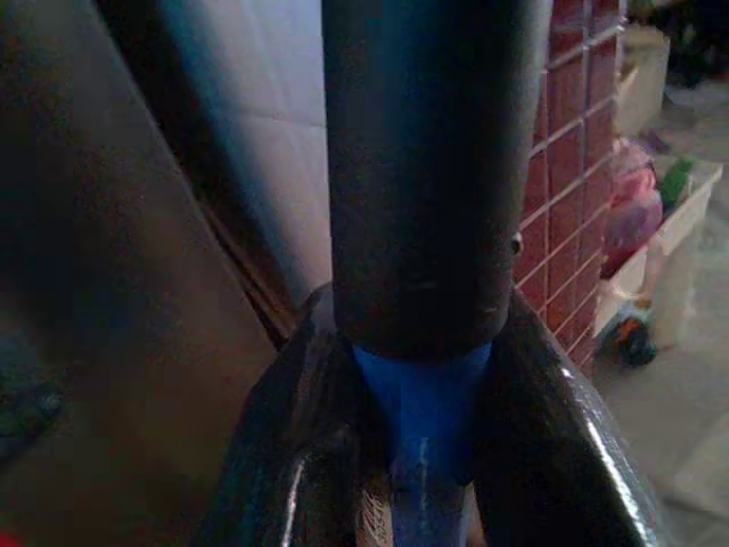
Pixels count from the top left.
Does the camera see the spot at pixel (x=441, y=212) from a shorter distance than the spot at pixel (x=590, y=49)? Answer yes or no. Answer: Yes.
How far away from the viewer does the spot at pixel (x=310, y=156) sit? I need it in centimeters. Roughly is fine. Digits only. Answer: 42
Please report the distance between the lens and the spot at pixel (x=338, y=386). I need it in centimeters. Roughly is fine. Digits only. Answer: 6
From the camera, how far is the spot at pixel (x=543, y=255)? I need it in centimeters. Roughly is fine. Digits only. Answer: 34
Find the depth of the spot at pixel (x=570, y=83). I need it in centimeters. Roughly is fine. Digits only. Answer: 29
How far away does the spot at pixel (x=574, y=161) sit from the point where this was shot? I need it in centimeters. Roughly is fine. Digits only. Answer: 33
In three-dimensional space, how far apart are the spot at pixel (x=590, y=49) and the spot at pixel (x=441, y=212)? I need it in centimeters. Roughly is fine. Digits only. Answer: 30
